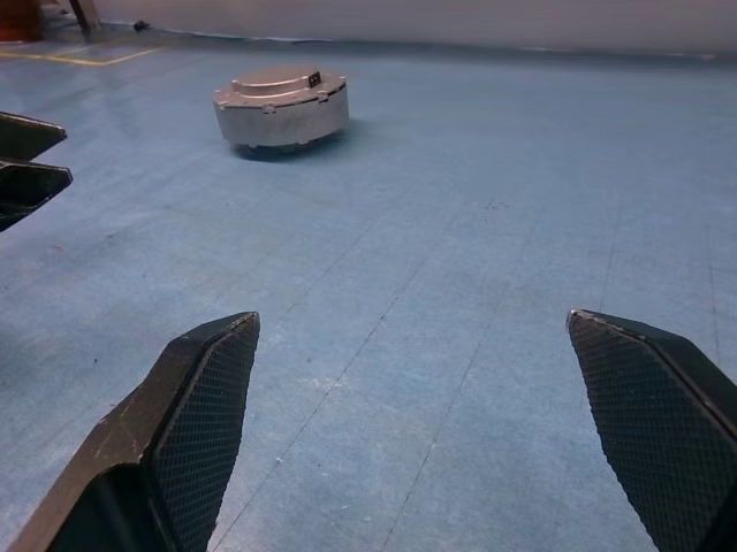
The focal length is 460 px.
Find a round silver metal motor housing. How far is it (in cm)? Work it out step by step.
Location: (280, 106)
Edge pixels: (215, 112), (347, 101)
Size in pixels = √((347 - 215)² + (112 - 101)²) = 132 px
Real size ≈ 9.8 cm
Depth = focal length × real size / size in pixels = 460 × 9.8 / 132 = 34.2 cm
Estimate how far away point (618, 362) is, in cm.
8.3
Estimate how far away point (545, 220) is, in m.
0.256
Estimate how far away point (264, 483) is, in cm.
14.5
